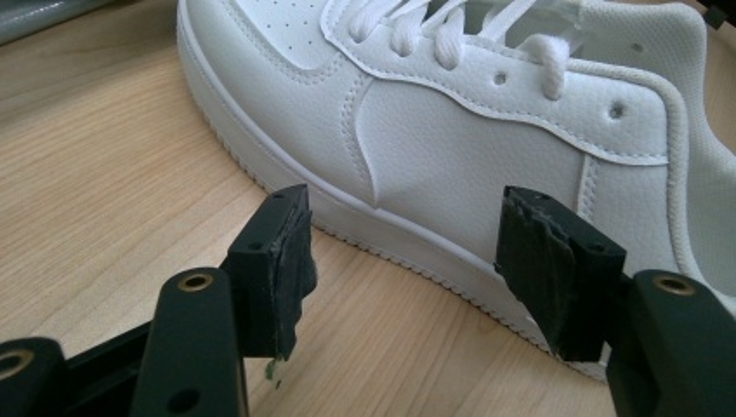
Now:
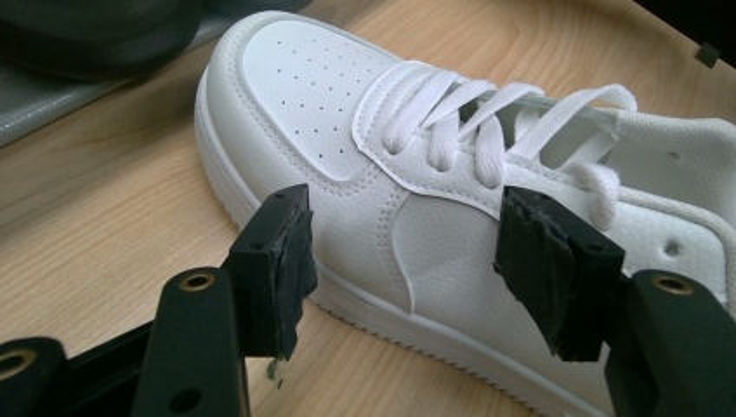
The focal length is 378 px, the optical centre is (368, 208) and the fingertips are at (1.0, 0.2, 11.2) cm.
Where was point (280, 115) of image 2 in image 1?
[253, 11]
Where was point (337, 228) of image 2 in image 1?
[304, 116]
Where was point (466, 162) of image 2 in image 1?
[426, 46]
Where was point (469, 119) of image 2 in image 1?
[436, 11]
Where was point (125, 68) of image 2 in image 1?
out of view
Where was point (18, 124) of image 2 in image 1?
[5, 25]
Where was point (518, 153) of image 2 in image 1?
[480, 36]
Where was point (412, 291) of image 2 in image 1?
[375, 179]
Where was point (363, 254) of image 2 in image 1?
[328, 142]
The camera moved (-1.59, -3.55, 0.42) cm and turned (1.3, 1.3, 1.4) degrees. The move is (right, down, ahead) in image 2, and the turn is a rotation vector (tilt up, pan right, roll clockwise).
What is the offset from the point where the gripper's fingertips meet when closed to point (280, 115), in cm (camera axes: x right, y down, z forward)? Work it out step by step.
Match in image 1: (253, 11)
Lens distortion: small
Without the rotation = (253, 11) rotated by (-1.3, -1.3, -1.4) degrees = (240, 23)
Parallax in y = 23 − 115 = -92 px
Pixels from centre = 23 − 208 = -185 px
Depth = (focal length × move down − pixels from centre × move ahead) / parallax = (378 × (-3.55) − (-185) × 0.42) / (-92) = (-1341.9 − (-77.7)) / (-92) = -1264.2 / (-92) = 13.7 cm
Right of the camera = (x − centre x) × depth / focal length = (280 − 368) × 13.7 / 378 = -3.2 cm
Down from the camera = (y − centre y) × depth / focal length = (115 − 208) × 13.7 / 378 = -3.4 cm
From the fingertips = (right, down, depth) − fingertips = (-3.2, -3.4, 13.7) − (1.0, 0.2, 11.2) = (-4.2, -3.6, 2.5) cm
If I closed now, would that point be between the fingertips? no
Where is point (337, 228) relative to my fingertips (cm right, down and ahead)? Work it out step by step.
Match in image 1: (304, 116)
Lens distortion: small
Without the rotation = (304, 116) rotated by (-1.3, -1.3, -1.4) degrees = (293, 126)
Parallax in y = 126 − 228 = -102 px
Pixels from centre = 126 − 208 = -82 px
Depth = (focal length × move down − pixels from centre × move ahead) / parallax = (378 × (-3.55) − (-82) × 0.42) / (-102) = (-1341.9 − (-34.44)) / (-102) = -1307.46 / (-102) = 12.8 cm
Right of the camera = (x − centre x) × depth / focal length = (337 − 368) × 12.8 / 378 = -1.0 cm
Down from the camera = (y − centre y) × depth / focal length = (228 − 208) × 12.8 / 378 = 0.7 cm
From the fingertips = (right, down, depth) − fingertips = (-1.0, 0.7, 12.8) − (1.0, 0.2, 11.2) = (-2.0, 0.5, 1.6) cm
If I closed now, would that point be between the fingertips? maybe
